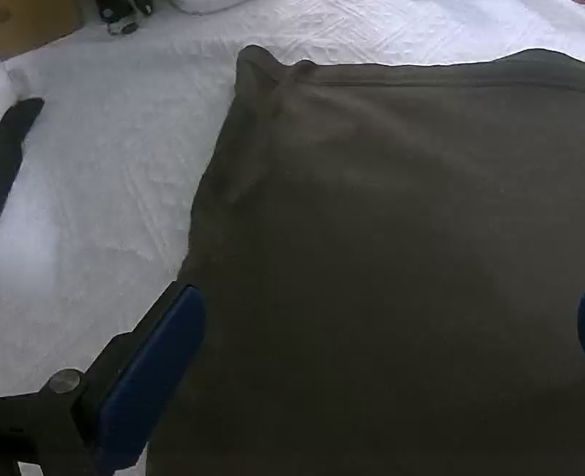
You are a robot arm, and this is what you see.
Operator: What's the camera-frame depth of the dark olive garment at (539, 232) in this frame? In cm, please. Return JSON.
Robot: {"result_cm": 16.8}
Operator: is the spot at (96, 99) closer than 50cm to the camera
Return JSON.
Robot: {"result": true}
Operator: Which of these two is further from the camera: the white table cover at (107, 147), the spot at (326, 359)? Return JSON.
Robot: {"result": "white table cover at (107, 147)"}
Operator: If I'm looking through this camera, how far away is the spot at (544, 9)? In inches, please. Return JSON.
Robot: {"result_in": 11.4}
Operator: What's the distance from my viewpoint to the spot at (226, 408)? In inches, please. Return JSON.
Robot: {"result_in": 5.8}
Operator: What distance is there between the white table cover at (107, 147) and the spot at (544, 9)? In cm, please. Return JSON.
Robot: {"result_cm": 34.7}
